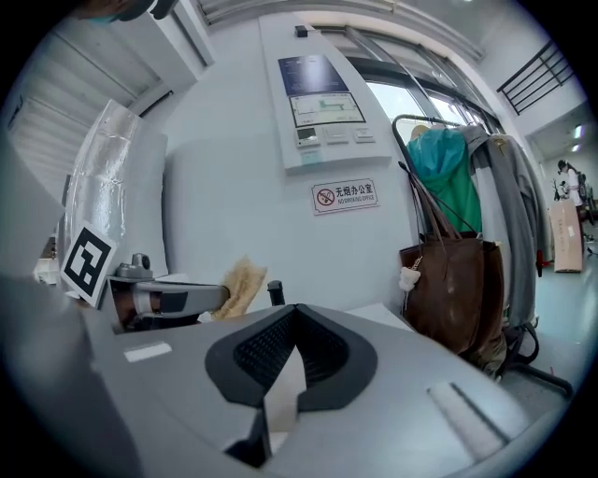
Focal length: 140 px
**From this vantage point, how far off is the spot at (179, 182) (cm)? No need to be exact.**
53

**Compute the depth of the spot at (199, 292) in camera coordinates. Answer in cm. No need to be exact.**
13

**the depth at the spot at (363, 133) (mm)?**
453

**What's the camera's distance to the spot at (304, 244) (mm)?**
501

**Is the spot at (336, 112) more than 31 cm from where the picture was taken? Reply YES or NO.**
YES

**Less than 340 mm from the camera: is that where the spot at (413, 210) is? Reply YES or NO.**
NO

